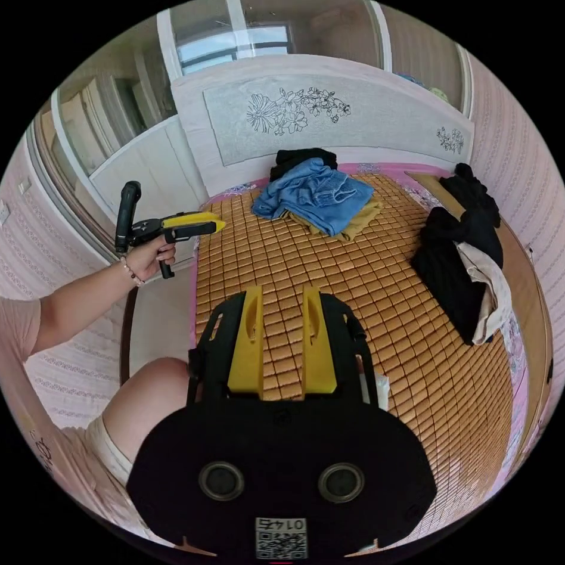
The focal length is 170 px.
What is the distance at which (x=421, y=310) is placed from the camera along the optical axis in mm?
280

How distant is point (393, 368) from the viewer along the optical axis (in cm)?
23.9

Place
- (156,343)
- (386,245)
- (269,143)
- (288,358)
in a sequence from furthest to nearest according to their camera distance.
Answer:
(156,343)
(269,143)
(386,245)
(288,358)

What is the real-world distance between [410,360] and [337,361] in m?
0.30

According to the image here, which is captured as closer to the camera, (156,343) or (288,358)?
(288,358)

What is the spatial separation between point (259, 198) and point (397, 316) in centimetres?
48.8

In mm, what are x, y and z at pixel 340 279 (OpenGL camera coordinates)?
(122, 8, -343)

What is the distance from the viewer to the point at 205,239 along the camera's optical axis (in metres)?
0.46

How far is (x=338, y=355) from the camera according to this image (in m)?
0.07

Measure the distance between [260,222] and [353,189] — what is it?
0.893 feet

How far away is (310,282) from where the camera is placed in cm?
34.6

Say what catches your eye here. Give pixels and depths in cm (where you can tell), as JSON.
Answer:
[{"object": "mustard garment", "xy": [360, 218], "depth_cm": 40.2}, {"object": "white headboard", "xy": [294, 120]}]

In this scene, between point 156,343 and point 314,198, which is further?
point 156,343

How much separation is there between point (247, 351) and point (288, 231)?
0.40 meters

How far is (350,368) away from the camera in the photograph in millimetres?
63

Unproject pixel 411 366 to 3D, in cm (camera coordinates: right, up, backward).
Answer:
(24.2, -15.4, -23.2)

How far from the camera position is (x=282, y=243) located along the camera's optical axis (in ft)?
1.34

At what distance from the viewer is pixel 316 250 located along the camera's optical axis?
0.39 m
